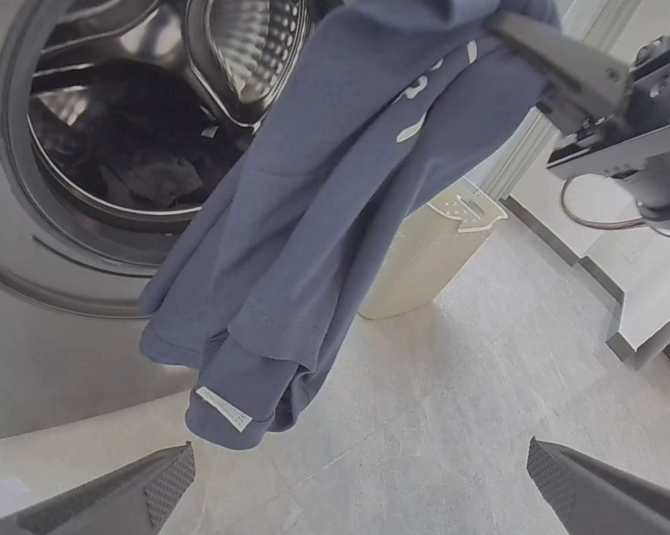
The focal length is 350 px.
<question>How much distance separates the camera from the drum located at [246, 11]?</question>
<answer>18in.</answer>
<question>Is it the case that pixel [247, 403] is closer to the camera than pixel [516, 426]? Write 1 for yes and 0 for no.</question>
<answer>1</answer>
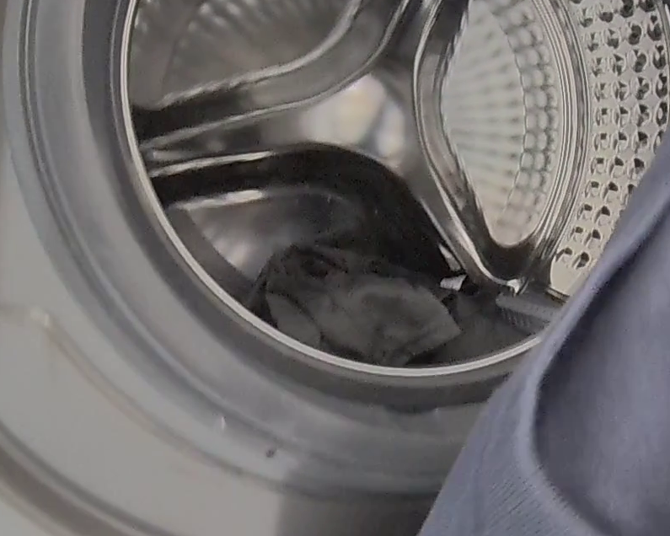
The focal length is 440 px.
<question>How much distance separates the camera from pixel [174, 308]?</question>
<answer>5in.</answer>
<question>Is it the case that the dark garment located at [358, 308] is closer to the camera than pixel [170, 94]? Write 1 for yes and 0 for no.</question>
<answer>1</answer>
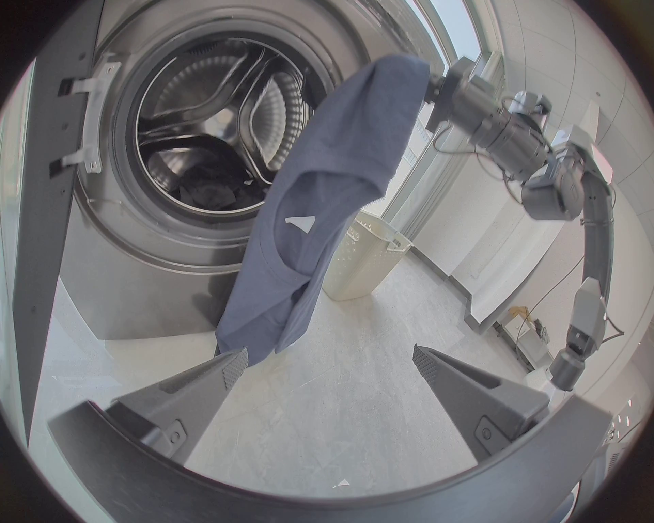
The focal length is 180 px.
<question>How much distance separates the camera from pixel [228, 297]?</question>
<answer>14in.</answer>
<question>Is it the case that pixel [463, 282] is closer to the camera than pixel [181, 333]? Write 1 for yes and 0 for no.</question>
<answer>0</answer>
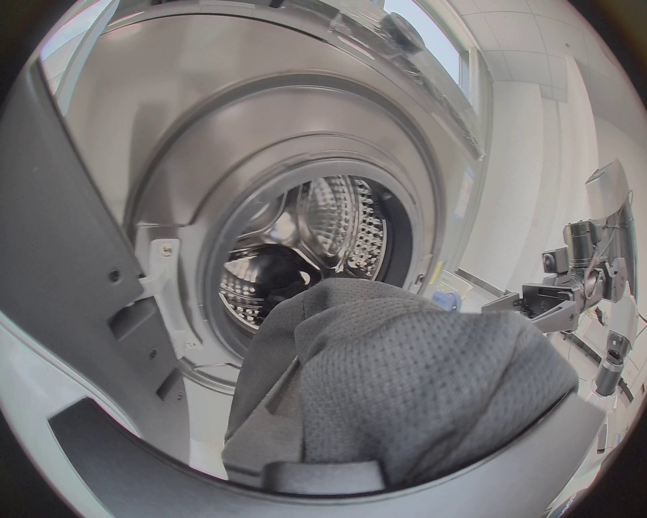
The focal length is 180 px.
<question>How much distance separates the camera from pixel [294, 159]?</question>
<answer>5in.</answer>
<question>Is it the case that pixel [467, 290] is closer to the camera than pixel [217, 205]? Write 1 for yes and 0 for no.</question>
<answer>0</answer>
